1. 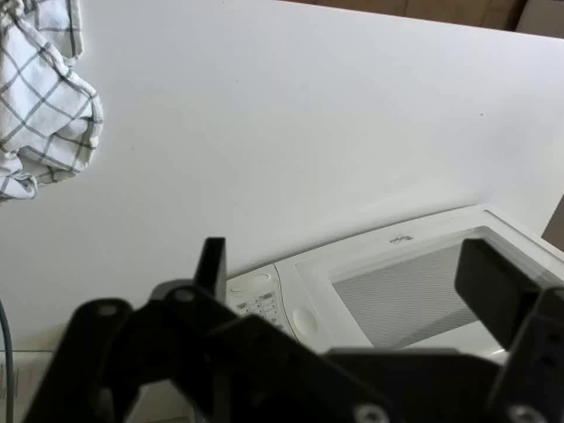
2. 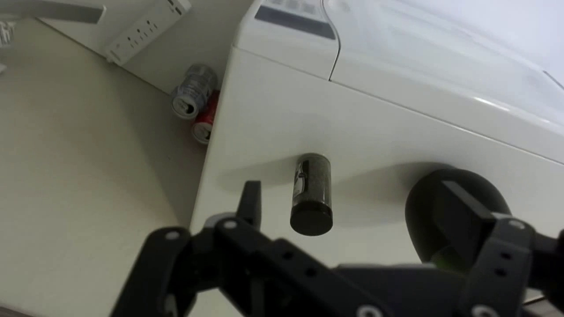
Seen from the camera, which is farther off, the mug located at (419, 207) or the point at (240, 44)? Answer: The mug located at (419, 207), I'd say.
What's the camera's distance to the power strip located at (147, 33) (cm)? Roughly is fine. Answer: The camera is 61 centimetres from the power strip located at (147, 33).
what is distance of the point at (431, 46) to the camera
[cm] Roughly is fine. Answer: About 40 centimetres.
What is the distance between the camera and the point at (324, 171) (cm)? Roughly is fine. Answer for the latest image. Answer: 37 centimetres from the camera.
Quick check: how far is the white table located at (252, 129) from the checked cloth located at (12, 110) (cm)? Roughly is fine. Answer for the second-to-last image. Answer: It's about 30 centimetres.
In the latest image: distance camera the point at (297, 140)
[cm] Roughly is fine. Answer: Its depth is about 38 centimetres.
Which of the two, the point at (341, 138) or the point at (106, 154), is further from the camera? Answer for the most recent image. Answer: Probably the point at (106, 154).
